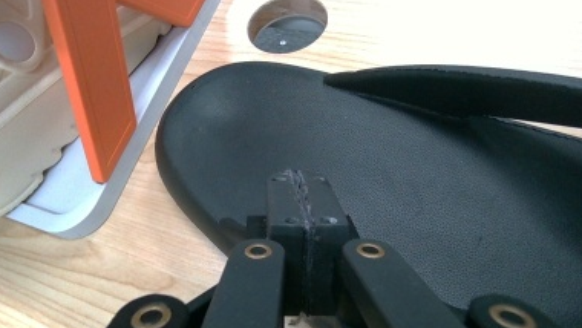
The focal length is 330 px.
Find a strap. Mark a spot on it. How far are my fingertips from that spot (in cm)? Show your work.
Where the fingertips would meet: pixel (293, 206), depth ≈ 11.2 cm
Strap: pixel (454, 91), depth ≈ 13.4 cm
Ahead = object depth - fingertip depth = 13.4 - 11.2 = 2.2 cm
Right of the fingertips ≈ 6.7 cm
Down from the fingertips ≈ -4.5 cm
Distance = sqrt(ahead^2 + right^2 + down^2) = sqrt(2.2^2 + 6.7^2 + (-4.5)^2) = 8.4 cm
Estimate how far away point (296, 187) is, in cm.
9.8
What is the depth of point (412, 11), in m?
0.18
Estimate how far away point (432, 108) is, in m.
0.14
